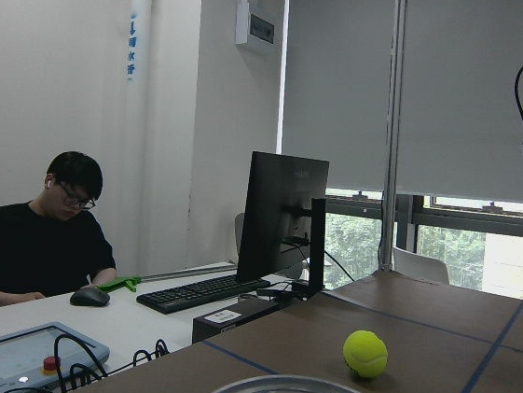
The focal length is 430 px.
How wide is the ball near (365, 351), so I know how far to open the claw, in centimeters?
7cm

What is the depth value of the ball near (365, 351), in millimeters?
652mm

